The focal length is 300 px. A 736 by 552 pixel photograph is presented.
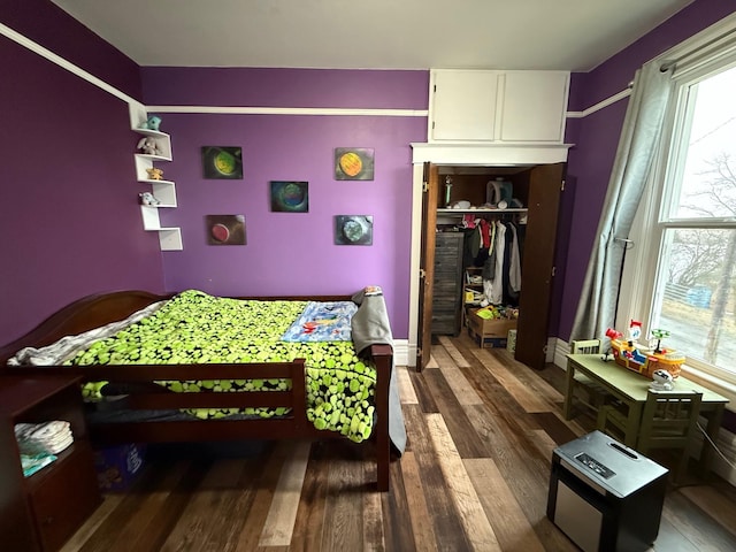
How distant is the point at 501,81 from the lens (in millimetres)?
2508

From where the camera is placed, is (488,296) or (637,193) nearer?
(637,193)

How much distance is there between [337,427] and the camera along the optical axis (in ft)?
4.81

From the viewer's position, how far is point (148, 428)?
145 cm

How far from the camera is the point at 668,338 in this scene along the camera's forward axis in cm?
194

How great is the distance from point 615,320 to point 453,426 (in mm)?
1476

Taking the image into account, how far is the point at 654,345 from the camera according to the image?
1.83 meters

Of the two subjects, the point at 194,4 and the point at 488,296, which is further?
the point at 488,296

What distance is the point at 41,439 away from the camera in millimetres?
1233

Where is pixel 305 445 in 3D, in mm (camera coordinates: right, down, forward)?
(-390, 1054, 1835)

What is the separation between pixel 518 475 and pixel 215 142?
3241 mm

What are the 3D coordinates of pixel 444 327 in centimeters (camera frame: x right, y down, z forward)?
(95, 64, 368)

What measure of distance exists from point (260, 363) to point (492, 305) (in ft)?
9.76

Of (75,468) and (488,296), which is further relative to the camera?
(488,296)

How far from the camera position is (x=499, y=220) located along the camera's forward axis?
143 inches

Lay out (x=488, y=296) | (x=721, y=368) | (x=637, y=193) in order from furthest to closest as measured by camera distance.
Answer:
(x=488, y=296)
(x=637, y=193)
(x=721, y=368)

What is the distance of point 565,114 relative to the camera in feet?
8.49

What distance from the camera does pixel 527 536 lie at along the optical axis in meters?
1.29

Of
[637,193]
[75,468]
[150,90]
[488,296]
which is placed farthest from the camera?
[488,296]

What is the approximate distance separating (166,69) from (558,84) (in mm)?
3317

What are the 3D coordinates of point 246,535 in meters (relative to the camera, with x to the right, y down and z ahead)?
(-0.53, 1.14, 1.30)

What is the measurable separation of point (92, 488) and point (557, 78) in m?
4.14

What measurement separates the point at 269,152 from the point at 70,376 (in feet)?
6.68
